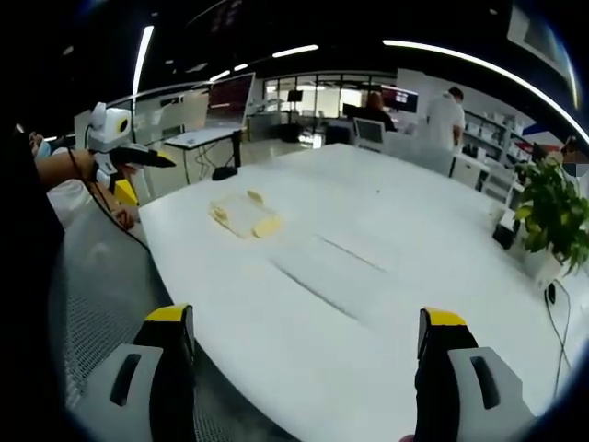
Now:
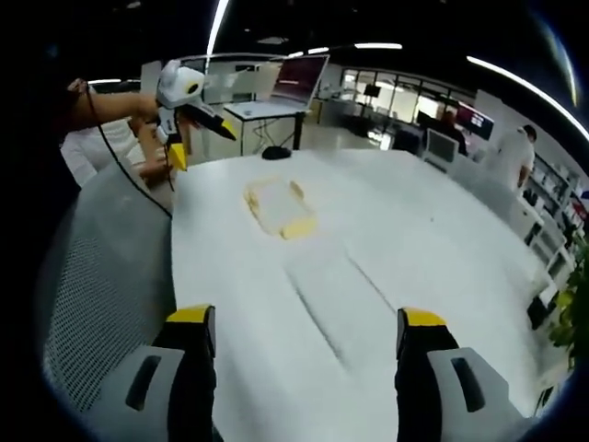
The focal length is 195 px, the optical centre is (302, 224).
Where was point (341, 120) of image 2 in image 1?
[271, 131]
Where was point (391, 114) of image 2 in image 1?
[317, 114]
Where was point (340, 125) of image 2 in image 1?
[271, 137]
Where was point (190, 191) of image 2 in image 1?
[158, 224]
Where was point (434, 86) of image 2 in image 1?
[355, 76]
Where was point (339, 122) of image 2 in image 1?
[268, 134]
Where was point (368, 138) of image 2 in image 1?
[300, 142]
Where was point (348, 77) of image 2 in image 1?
[269, 89]
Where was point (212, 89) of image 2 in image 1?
[141, 131]
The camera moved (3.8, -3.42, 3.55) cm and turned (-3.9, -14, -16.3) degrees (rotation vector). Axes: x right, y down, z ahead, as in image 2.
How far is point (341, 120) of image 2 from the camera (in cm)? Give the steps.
In image 1: (271, 131)
Lens distortion: too large to triangulate
Depth by eye ≈ 455.7 cm
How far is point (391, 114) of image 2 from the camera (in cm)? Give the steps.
In image 1: (317, 114)
Lens distortion: too large to triangulate
Depth by eye ≈ 429.7 cm
